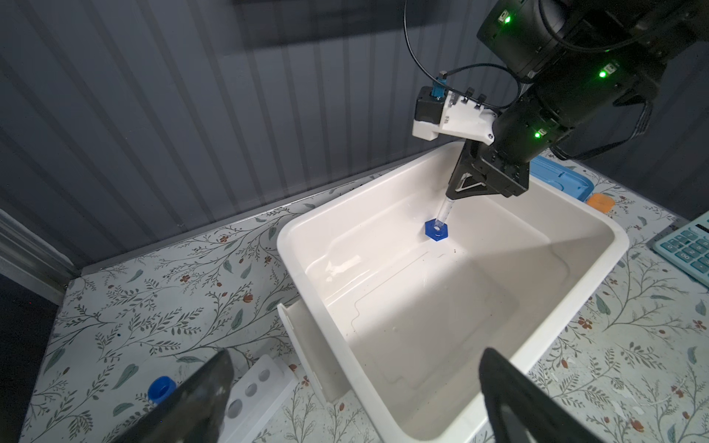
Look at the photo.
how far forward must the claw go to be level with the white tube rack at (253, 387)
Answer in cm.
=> 12.0 cm.
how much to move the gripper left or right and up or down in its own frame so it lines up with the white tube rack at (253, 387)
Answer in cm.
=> Left: 11.8 cm; down: 20.7 cm.
